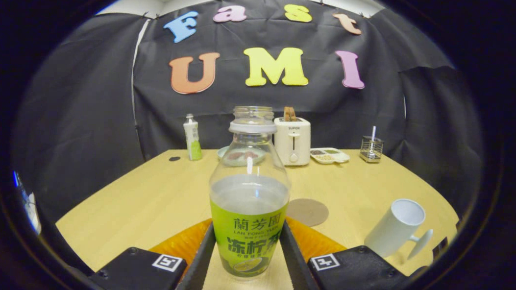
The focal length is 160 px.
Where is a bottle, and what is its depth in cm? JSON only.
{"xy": [250, 185], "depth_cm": 9.9}
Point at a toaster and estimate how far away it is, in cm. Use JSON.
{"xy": [291, 137], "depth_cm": 48.6}
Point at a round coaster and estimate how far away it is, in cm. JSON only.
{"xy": [307, 209], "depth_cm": 28.7}
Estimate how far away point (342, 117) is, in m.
0.74
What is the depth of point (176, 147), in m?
0.85
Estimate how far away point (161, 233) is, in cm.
21.7
